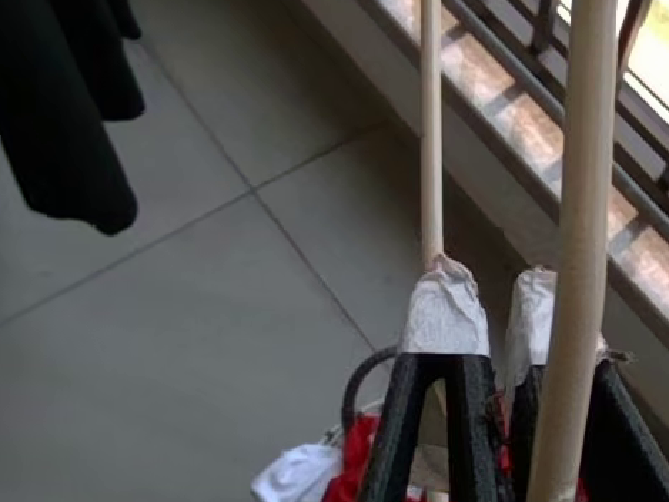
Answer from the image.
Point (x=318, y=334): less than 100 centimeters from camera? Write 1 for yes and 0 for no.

0

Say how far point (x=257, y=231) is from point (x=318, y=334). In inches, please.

8.1 inches

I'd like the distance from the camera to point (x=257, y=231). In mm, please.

1486 millimeters

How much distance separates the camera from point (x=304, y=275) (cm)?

143.9 centimeters

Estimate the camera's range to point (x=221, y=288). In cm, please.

143.7 centimeters

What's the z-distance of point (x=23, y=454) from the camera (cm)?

132.2 centimeters

